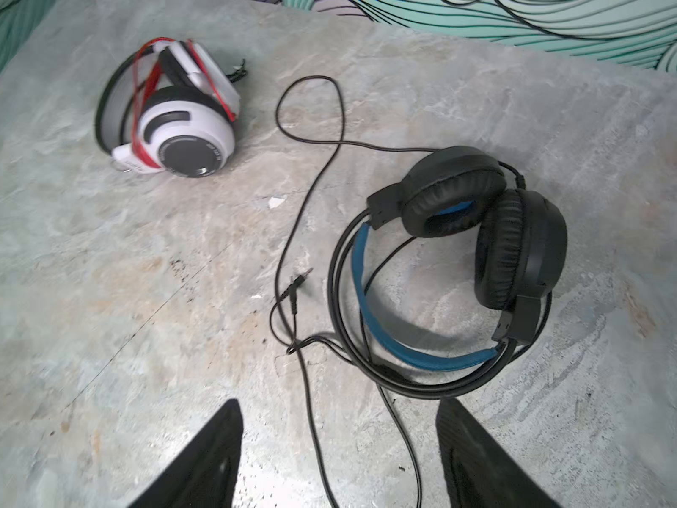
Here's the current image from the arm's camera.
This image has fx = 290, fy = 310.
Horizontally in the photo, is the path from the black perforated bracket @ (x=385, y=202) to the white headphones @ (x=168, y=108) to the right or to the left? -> left
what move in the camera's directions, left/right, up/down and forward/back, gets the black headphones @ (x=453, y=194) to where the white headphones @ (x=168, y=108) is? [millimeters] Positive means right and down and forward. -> -273, -94, +55
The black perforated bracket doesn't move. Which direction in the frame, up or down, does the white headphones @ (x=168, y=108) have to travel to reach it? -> down
